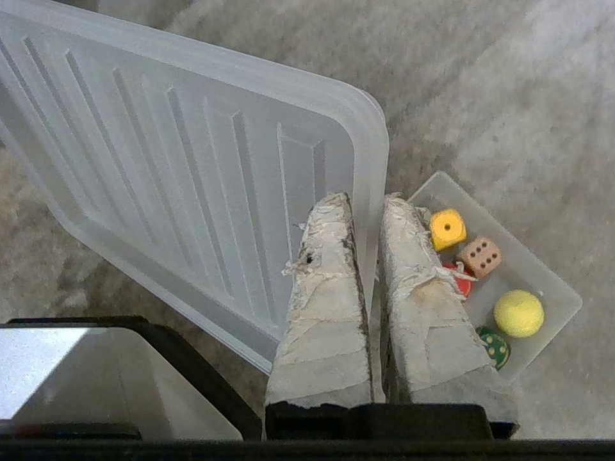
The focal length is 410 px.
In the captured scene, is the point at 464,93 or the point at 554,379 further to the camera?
the point at 464,93

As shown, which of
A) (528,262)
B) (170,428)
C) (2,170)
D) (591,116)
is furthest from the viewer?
(2,170)

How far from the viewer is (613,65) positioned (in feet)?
2.225

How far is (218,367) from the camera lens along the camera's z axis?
2.110 feet

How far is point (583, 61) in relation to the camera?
0.685 metres

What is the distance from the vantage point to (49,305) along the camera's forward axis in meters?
0.698

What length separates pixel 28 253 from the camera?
720mm

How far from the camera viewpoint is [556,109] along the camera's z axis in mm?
673

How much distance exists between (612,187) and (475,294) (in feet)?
0.959

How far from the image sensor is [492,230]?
576 mm

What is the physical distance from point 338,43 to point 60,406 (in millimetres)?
668

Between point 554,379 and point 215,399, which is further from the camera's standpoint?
point 554,379

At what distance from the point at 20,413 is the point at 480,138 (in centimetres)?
70.7

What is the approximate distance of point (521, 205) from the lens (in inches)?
25.51

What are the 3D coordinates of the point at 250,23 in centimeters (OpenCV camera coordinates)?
(-10.3, -37.8, 76.4)

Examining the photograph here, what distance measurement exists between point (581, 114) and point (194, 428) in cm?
73.5

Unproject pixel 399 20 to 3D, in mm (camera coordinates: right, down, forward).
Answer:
(165, -375, 734)
